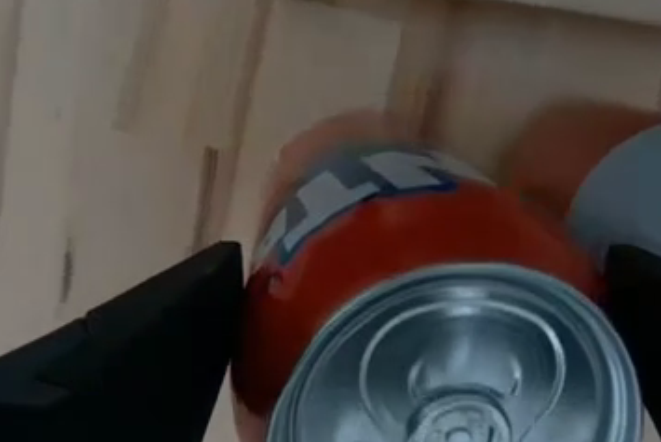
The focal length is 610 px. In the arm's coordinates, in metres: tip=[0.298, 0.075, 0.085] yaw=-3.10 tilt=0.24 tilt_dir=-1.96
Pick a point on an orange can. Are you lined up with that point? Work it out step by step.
Orange can: pixel (425, 370)
Going straight down, the gripper lands at: (430, 275)
Error right in the image ≈ -0.006 m
Error up in the image ≈ -0.005 m
Image right, in the arm's axes = (cos(yaw), sin(yaw)) = (cos(-3.10), sin(-3.10)) = (-0.999, -0.042)
Image up, in the arm's axes = (-sin(yaw), cos(yaw)) = (0.042, -0.999)
Move = error right × image right + error up × image up = -0.006 × (-0.999, -0.042) + (-0.005) × (0.042, -0.999) = (0.006, 0.005) m
Goal = tip + move = (0.298, 0.075) + (0.006, 0.005) = (0.304, 0.080) m
Length of the move = √(0.006² + 0.005²) = 0.008 m
Lined up (within 0.02 m)? 0.008 < 0.02, so yes
